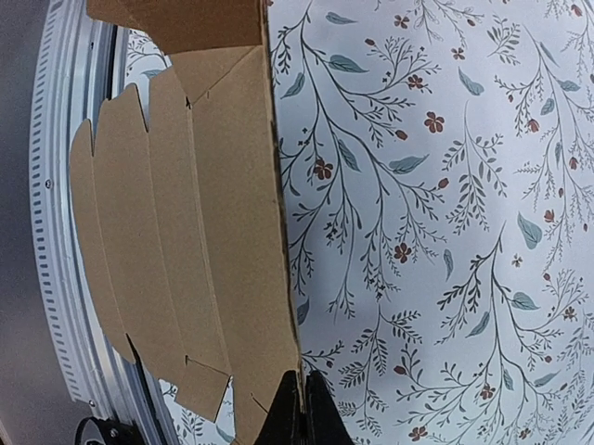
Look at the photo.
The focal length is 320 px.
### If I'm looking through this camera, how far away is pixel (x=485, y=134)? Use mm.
217mm

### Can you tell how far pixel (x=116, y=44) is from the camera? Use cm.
27cm

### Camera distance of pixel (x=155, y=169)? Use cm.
22cm

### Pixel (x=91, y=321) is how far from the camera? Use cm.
29cm

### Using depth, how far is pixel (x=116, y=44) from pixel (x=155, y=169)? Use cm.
19cm

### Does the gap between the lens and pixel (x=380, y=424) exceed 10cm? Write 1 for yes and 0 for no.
1

